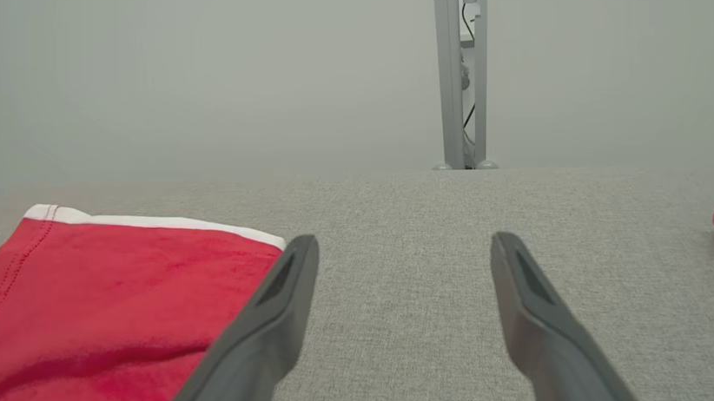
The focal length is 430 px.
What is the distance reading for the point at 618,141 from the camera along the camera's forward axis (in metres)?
0.64

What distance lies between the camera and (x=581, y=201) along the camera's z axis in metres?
0.33

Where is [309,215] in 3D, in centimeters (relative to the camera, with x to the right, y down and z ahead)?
(-4.0, 1.3, 36.9)

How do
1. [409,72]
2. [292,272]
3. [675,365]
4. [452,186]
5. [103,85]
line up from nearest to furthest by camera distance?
[292,272] → [675,365] → [452,186] → [409,72] → [103,85]

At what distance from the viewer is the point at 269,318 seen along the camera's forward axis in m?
0.08

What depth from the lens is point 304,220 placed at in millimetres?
361

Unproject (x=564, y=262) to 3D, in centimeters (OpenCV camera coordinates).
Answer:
(13.2, 4.0, 26.2)

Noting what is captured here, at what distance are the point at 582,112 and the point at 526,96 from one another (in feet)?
0.29

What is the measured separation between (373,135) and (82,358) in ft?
1.90

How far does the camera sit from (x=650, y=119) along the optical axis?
0.61 metres

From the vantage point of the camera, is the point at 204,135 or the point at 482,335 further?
the point at 204,135

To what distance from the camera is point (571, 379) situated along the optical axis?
0.06 meters

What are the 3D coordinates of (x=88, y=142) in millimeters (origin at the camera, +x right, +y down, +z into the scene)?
(-510, -109, 863)

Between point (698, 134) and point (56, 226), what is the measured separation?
78.4cm

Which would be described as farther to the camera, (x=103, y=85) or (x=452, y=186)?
(x=103, y=85)

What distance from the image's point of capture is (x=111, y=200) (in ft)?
1.55

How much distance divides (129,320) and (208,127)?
0.62 metres

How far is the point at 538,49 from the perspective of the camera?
2.004ft

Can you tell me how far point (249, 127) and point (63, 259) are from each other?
549mm

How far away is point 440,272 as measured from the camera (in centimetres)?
27.0

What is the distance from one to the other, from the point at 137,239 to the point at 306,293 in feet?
0.65

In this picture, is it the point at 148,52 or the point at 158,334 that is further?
the point at 148,52

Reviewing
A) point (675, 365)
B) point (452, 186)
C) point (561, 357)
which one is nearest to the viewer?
point (561, 357)
